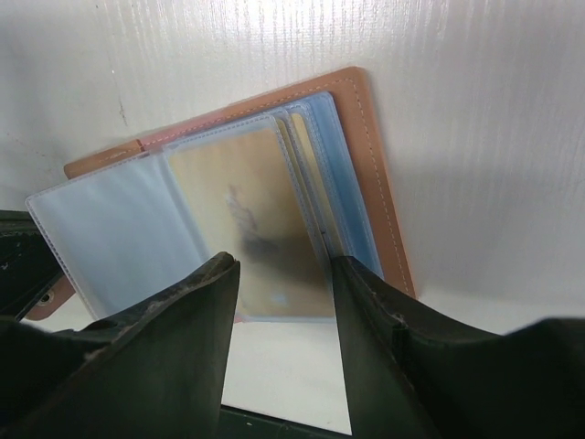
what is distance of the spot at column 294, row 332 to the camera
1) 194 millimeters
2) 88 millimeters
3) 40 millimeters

1

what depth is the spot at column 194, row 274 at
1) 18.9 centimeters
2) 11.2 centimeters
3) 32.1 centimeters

2

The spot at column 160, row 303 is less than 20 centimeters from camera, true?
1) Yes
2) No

1

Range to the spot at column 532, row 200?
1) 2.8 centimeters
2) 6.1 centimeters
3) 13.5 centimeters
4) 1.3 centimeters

3

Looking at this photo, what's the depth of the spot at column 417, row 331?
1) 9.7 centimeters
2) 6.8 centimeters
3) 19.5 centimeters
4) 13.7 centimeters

2

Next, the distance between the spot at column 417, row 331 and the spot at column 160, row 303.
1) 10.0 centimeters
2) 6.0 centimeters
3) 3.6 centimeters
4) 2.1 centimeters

2

